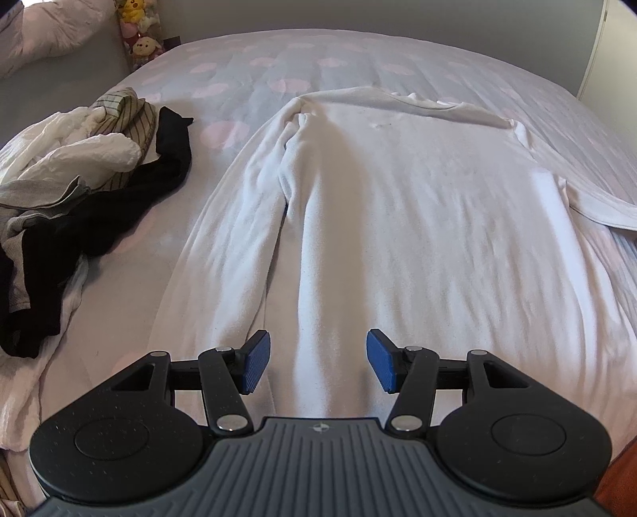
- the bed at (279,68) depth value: 52 cm
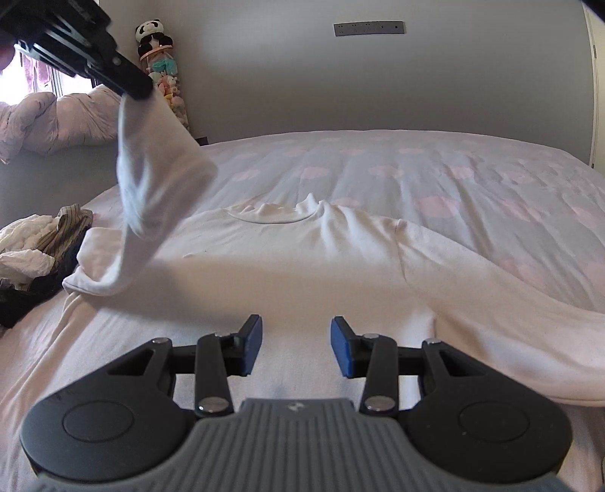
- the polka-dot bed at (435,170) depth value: 51 cm
